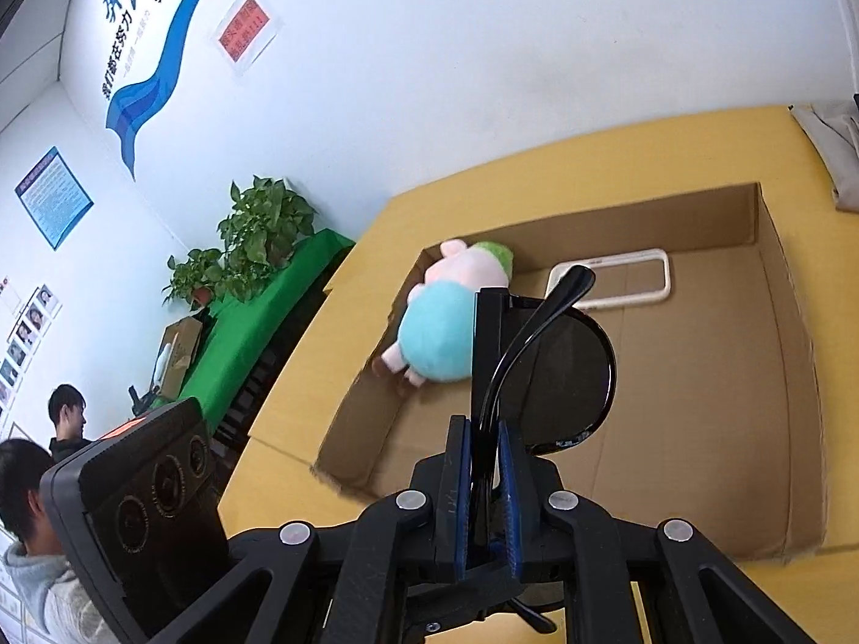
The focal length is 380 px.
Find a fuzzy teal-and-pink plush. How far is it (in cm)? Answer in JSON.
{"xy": [447, 327], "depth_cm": 37.1}
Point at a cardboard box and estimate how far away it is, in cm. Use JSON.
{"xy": [782, 370], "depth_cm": 24.3}
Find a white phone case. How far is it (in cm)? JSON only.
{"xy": [630, 288], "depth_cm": 38.6}
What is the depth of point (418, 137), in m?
0.868
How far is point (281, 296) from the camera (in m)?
1.100
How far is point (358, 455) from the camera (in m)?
0.391
